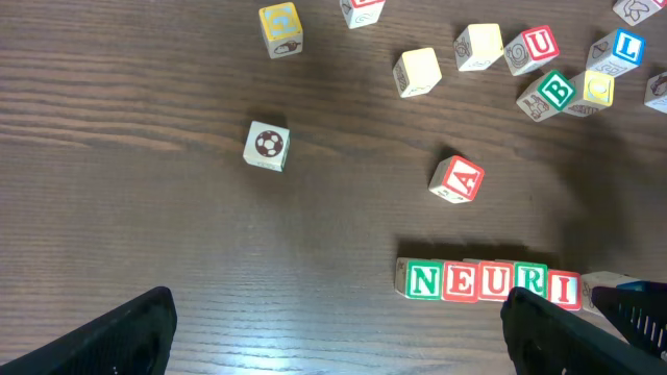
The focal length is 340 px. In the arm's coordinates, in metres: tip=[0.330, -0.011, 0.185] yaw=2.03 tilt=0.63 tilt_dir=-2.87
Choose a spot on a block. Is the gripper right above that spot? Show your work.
Block: at (278, 17)
Where the gripper would land: (303, 265)
Offset right in the picture ≈ -0.029 m
Offset up in the picture ≈ 0.202 m
Picture right, in the arm's axes = (cos(yaw), sin(yaw)) = (cos(2.03), sin(2.03)) = (-0.443, 0.896)
Picture up, in the arm's axes = (-sin(yaw), cos(yaw)) = (-0.896, -0.443)
Move = offset right * picture right + offset up * picture up = -0.029 * (-0.443, 0.896) + 0.202 * (-0.896, -0.443) = (-0.168, -0.115) m
Target = tip + move = (0.330, -0.011) + (-0.168, -0.115) = (0.162, -0.126) m
Distance to move = sqrt((-0.168)^2 + (-0.115)^2) = 0.204 m
Lined up (within 0.02 m)? 0.204 >= 0.02, so no
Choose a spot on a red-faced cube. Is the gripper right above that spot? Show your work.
Red-faced cube: at (454, 183)
Where the gripper would land: (303, 265)
Offset right in the picture ≈ 0.119 m
Offset up in the picture ≈ 0.067 m
Picture right, in the arm's axes = (cos(yaw), sin(yaw)) = (cos(2.03), sin(2.03)) = (-0.443, 0.896)
Picture up, in the arm's axes = (-sin(yaw), cos(yaw)) = (-0.896, -0.443)
Move = offset right * picture right + offset up * picture up = 0.119 * (-0.443, 0.896) + 0.067 * (-0.896, -0.443) = (-0.113, 0.077) m
Target = tip + move = (0.330, -0.011) + (-0.113, 0.077) = (0.217, 0.066) m
Distance to move = sqrt((-0.113)^2 + 0.077^2) = 0.137 m
Lined up (within 0.02 m)? 0.137 >= 0.02, so no
